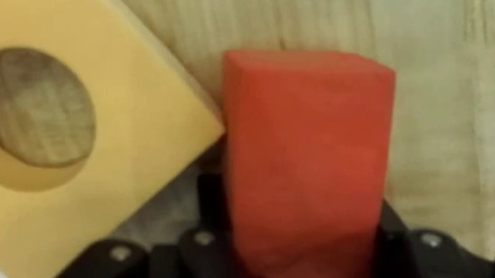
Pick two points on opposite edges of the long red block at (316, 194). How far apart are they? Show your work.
Real size ≈ 3.9 cm
Opposite edges: (225, 186), (383, 200)
Size in the image = sqrt((383 - 225)^2 + (200 - 186)^2) = 159 px
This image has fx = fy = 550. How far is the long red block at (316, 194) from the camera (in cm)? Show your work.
Depth = focal length * real size / size in the image = 550 * 3.9 / 159 = 13.5 cm
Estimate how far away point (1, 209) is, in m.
0.150
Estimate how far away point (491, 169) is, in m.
0.171
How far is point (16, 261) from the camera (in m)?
0.155
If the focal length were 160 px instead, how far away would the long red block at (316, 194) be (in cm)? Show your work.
Depth = focal length * real size / size in the image = 160 * 3.9 / 159 = 3.9 cm
